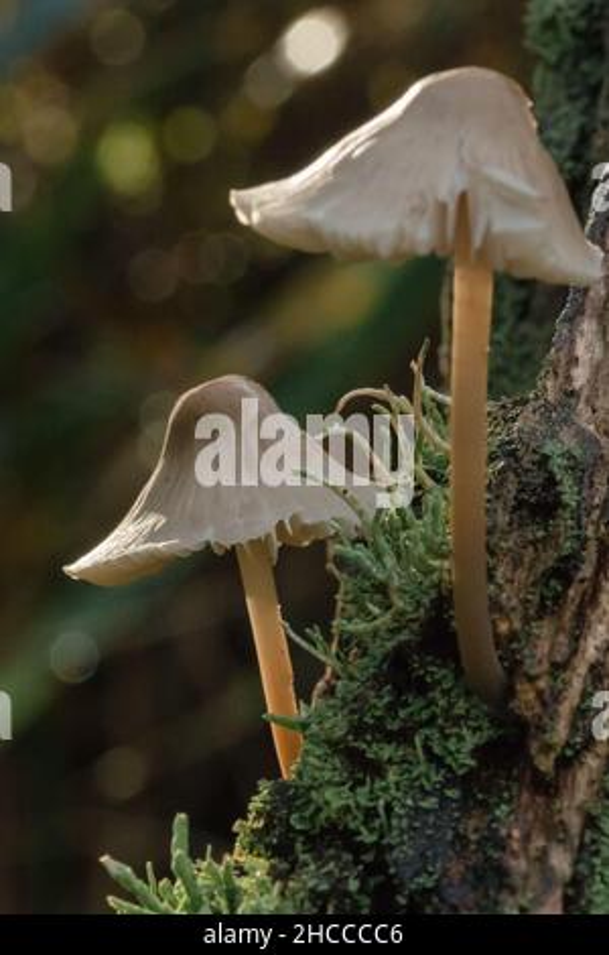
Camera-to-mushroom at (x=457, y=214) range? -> 11.9 in
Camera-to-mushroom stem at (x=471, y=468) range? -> 12.6 in
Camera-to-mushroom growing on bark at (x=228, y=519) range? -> 14.0 in
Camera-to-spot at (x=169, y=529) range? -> 14.1 in
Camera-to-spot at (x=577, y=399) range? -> 14.7 in
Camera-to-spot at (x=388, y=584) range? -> 13.6 in
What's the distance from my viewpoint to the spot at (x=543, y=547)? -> 13.7 in
